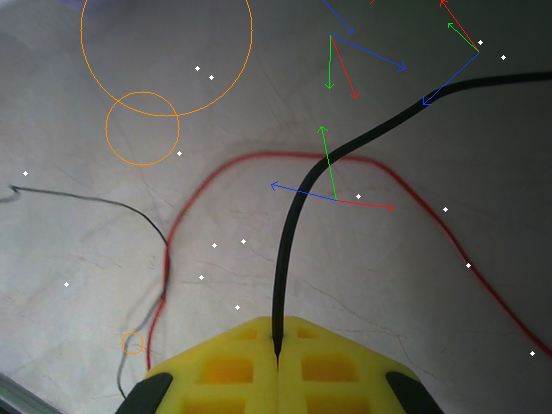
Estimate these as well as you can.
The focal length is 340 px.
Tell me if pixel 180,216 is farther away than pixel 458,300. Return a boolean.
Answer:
True
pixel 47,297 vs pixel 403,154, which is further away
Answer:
Pixel 47,297.
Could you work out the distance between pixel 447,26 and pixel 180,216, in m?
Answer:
0.212m.
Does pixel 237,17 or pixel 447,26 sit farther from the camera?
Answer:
Pixel 237,17.
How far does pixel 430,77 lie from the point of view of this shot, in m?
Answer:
0.185m.
